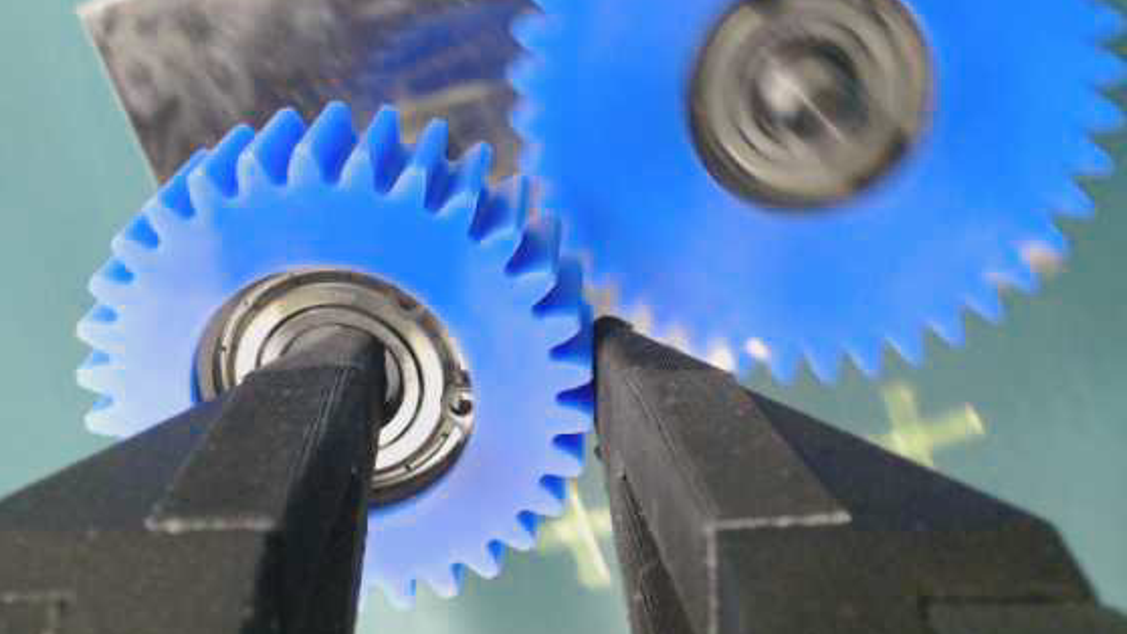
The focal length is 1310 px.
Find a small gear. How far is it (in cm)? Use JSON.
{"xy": [293, 229], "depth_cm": 16.7}
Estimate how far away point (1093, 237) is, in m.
0.241
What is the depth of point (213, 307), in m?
0.170
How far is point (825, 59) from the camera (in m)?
0.177
